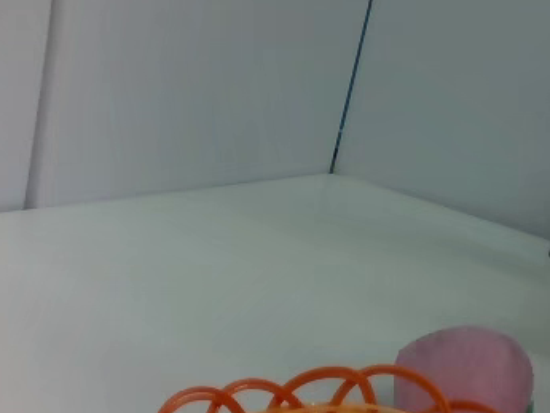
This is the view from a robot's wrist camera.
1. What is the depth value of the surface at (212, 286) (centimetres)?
approximately 51.7 centimetres
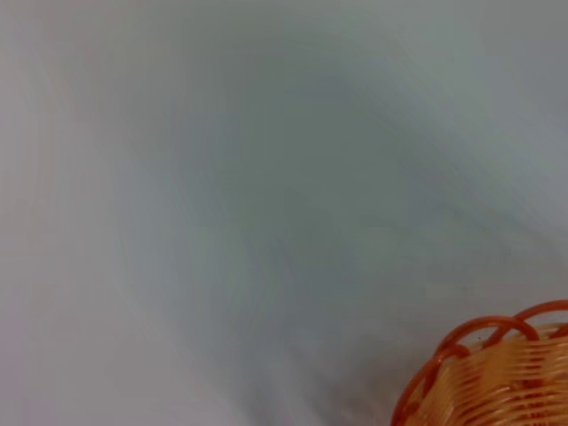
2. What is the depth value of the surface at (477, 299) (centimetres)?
approximately 23.5 centimetres
